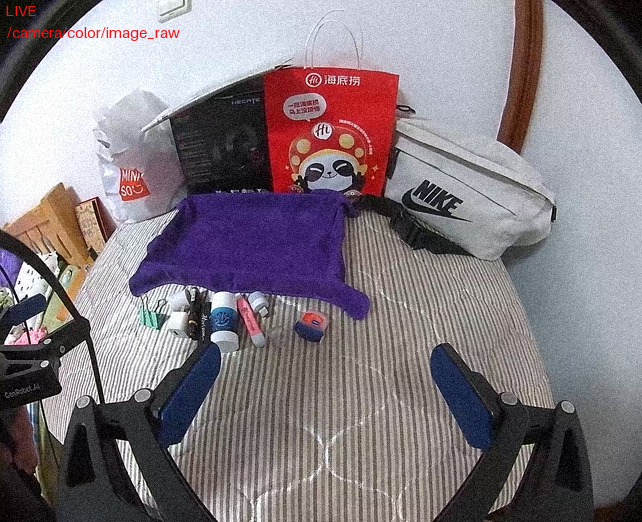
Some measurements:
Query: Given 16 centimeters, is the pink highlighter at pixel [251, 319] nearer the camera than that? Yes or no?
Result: no
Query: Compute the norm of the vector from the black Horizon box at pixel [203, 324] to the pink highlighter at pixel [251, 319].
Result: roughly 6.9 centimeters
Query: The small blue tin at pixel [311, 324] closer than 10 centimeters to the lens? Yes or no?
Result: no
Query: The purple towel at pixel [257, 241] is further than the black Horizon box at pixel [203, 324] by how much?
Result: roughly 11.3 centimeters
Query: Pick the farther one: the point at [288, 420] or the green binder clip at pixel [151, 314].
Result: the green binder clip at pixel [151, 314]
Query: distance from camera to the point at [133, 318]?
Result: roughly 30.9 centimeters
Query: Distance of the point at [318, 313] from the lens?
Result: roughly 31.1 centimeters
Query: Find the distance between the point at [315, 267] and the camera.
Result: roughly 37.7 centimeters
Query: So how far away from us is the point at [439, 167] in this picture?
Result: roughly 36.9 centimeters
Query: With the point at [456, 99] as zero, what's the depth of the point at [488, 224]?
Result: roughly -5.7 centimeters
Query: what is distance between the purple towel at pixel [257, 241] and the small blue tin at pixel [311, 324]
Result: roughly 19.3 centimeters
